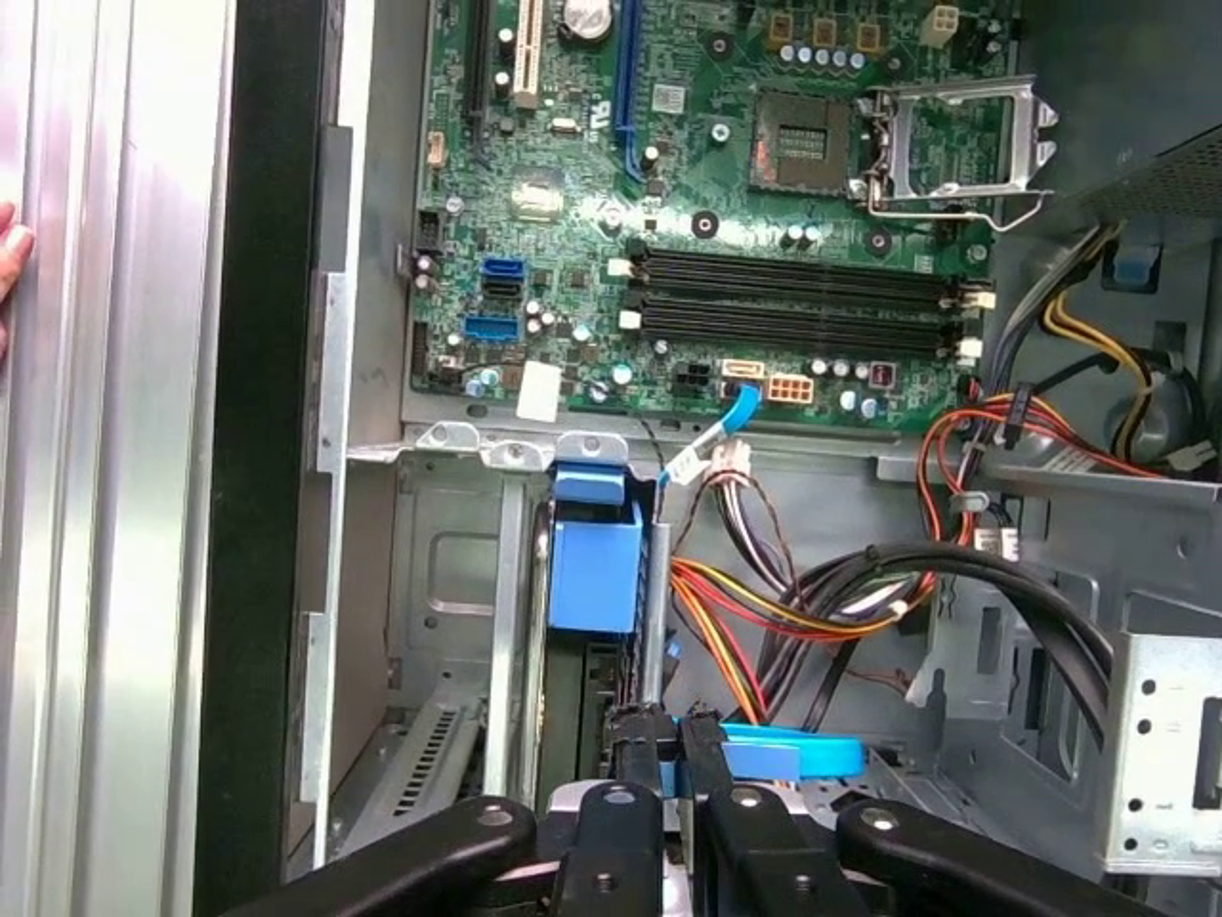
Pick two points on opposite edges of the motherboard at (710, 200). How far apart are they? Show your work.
Real size: about 22.4 cm
Endpoints: (420, 182), (960, 216)
Size in the image = sqrt((960 - 420)^2 + (216 - 182)^2) = 541 px
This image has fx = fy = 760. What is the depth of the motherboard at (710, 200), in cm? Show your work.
Distance from the camera = focal length * real size / size in the image = 760 * 22.4 / 541 = 31.5 cm
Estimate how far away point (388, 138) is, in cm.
27.1
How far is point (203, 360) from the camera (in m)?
0.33
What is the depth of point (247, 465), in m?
0.16
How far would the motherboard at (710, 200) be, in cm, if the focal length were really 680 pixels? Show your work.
Distance from the camera = focal length * real size / size in the image = 680 * 22.4 / 541 = 28.2 cm
